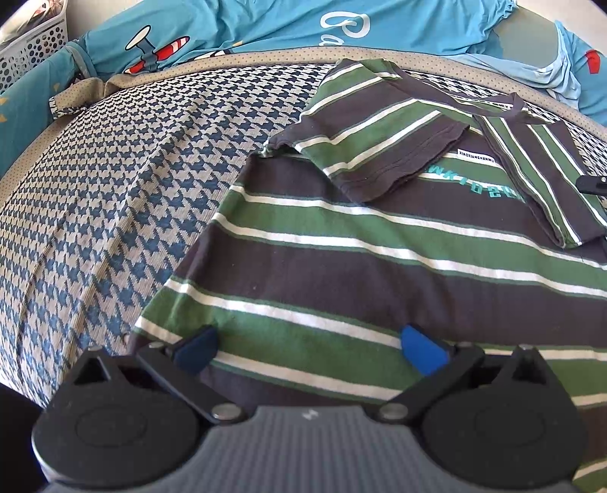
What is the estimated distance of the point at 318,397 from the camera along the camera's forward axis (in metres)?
0.12

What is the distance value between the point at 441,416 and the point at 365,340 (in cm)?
8.3

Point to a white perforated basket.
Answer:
(30, 49)

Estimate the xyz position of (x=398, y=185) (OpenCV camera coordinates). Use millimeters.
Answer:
(67, -58, 204)

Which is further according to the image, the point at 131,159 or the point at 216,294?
the point at 131,159

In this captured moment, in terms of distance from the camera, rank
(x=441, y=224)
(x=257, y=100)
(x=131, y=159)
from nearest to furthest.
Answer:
(x=441, y=224) < (x=131, y=159) < (x=257, y=100)

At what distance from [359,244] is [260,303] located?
0.226 ft

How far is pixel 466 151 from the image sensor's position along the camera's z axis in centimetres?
22.0

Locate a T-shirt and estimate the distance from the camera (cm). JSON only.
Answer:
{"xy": [341, 265], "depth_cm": 16.4}

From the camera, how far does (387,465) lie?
0.142 ft

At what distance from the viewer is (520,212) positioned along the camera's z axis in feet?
0.59

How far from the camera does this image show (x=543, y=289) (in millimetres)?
141

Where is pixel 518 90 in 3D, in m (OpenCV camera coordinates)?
(0.327, -0.269, 0.291)

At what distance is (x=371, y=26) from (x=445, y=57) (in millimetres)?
123

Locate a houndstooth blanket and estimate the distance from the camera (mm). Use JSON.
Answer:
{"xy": [113, 182], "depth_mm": 239}

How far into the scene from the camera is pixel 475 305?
0.14 meters

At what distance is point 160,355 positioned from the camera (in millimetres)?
84

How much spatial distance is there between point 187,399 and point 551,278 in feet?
0.72

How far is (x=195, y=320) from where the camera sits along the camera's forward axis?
14.8cm

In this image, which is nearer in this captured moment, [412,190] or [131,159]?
[412,190]
